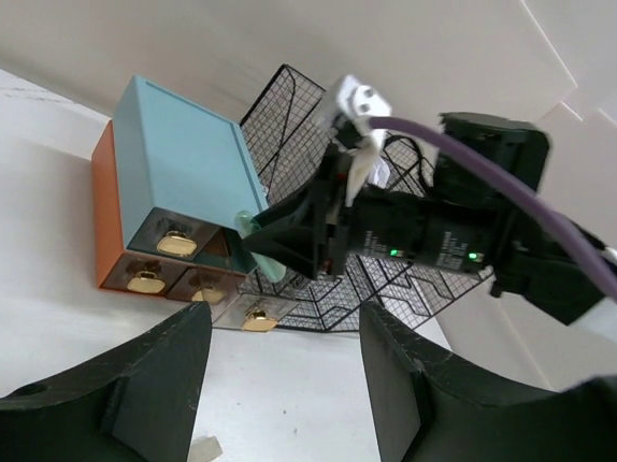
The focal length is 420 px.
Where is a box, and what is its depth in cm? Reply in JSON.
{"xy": [184, 163], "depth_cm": 47.4}
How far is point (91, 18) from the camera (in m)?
0.589
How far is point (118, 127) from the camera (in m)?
0.515
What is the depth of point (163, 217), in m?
0.410
